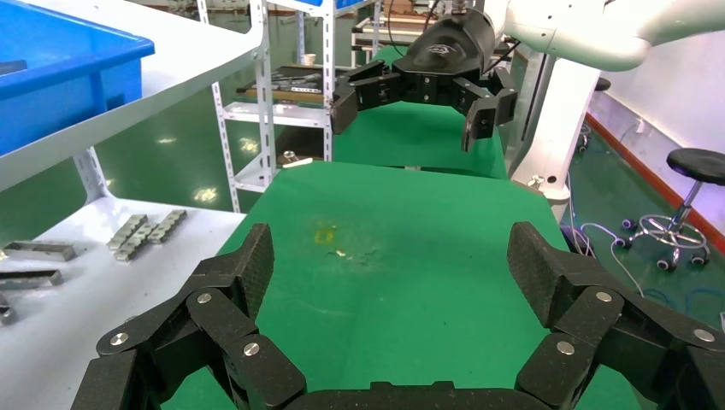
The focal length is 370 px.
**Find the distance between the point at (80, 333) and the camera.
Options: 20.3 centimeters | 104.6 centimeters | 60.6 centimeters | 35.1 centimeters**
60.6 centimeters

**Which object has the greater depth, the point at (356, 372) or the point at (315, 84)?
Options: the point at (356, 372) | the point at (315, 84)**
the point at (315, 84)

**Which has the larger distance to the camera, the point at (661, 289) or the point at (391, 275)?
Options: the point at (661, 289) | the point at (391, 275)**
the point at (661, 289)

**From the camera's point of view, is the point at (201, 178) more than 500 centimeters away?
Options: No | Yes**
No

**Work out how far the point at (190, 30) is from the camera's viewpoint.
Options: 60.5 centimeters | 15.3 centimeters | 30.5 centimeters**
60.5 centimeters

